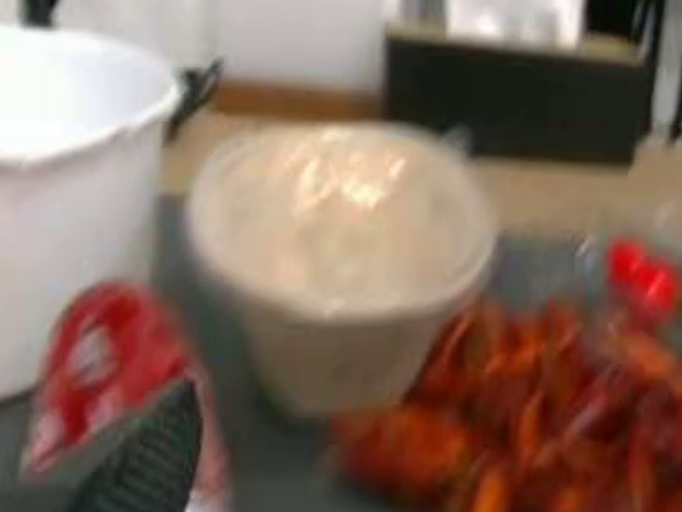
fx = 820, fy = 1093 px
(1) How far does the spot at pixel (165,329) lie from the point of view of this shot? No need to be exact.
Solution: 34 cm.
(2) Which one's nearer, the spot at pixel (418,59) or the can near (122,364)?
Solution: The can near (122,364).
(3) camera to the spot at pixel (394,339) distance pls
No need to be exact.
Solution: 35 cm.
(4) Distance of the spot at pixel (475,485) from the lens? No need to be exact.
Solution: 32 cm.
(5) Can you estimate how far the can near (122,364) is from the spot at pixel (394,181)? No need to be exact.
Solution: 21 cm.
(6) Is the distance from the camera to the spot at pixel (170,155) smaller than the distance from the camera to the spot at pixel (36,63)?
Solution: No.
